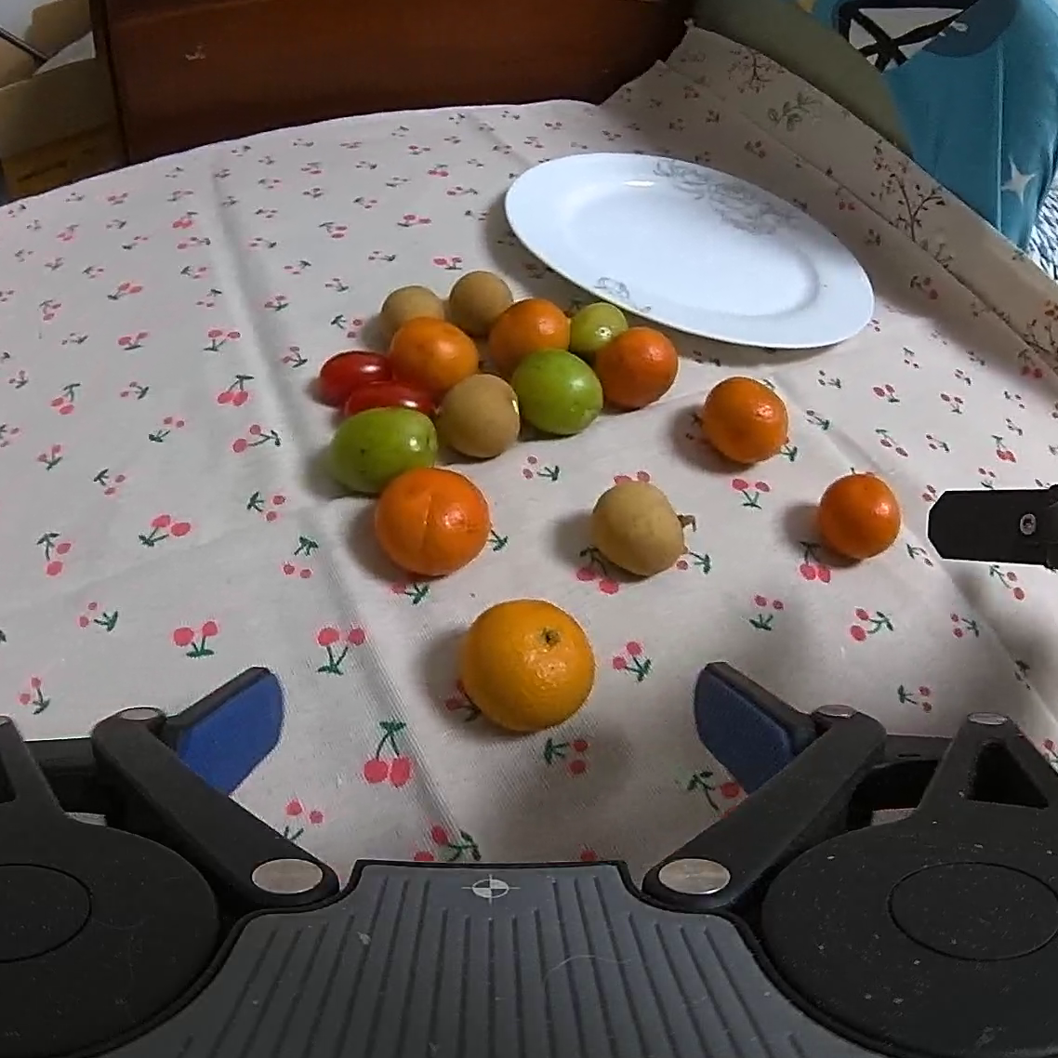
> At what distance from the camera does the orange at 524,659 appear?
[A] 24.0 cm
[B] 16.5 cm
[B] 16.5 cm
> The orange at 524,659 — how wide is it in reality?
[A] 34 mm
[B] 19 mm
[A] 34 mm
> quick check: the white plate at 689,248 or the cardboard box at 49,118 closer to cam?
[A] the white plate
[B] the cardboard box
[A] the white plate
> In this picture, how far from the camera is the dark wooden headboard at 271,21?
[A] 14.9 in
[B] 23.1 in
[A] 14.9 in
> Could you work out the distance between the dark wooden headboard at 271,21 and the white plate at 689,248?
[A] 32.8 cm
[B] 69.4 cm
[A] 32.8 cm
